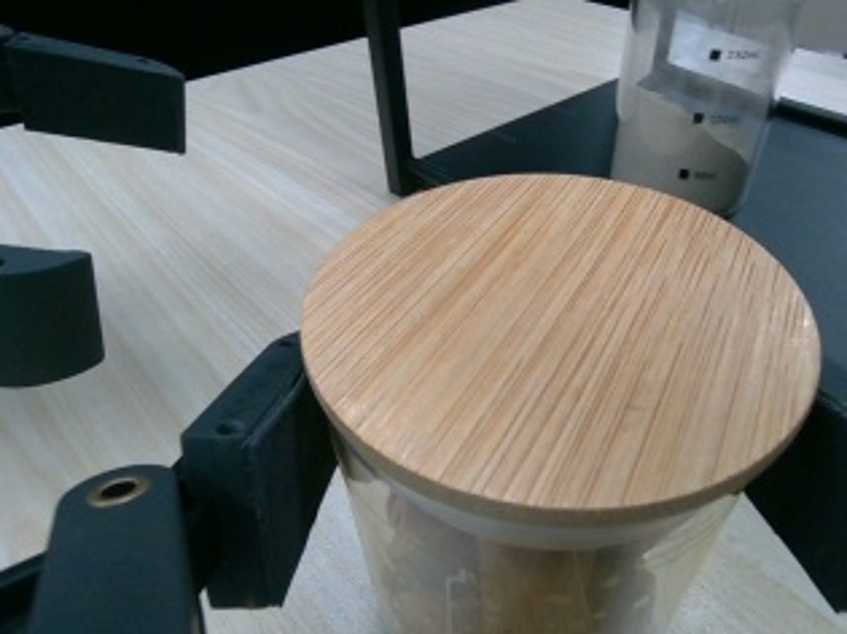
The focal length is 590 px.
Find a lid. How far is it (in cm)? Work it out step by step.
Location: (560, 339)
Edge pixels: (302, 350), (818, 350)
Size in the image = 818 - 302 = 516 px
Physical size: about 6.2 cm
Depth = focal length * physical size / size in the image = 590 * 6.2 / 516 = 7.1 cm
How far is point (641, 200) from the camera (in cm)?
9.7
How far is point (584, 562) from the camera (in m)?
0.062
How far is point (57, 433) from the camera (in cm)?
18.8
